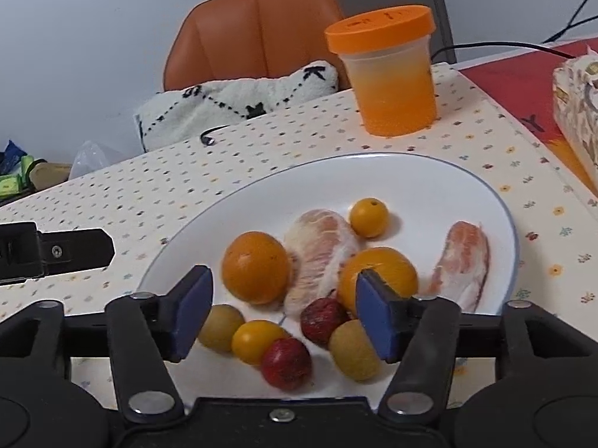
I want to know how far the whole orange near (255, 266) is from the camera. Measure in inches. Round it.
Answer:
9 inches
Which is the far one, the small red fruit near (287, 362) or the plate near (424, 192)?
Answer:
The plate
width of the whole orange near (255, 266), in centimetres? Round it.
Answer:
4 centimetres
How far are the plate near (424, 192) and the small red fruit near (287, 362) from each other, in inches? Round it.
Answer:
5 inches
